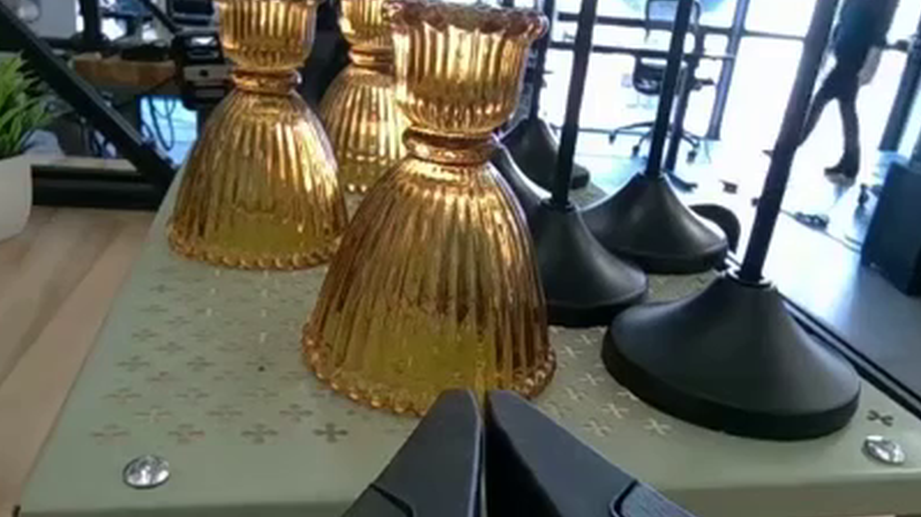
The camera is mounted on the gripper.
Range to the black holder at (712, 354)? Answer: 0.193m.
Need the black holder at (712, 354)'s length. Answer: 0.068m.
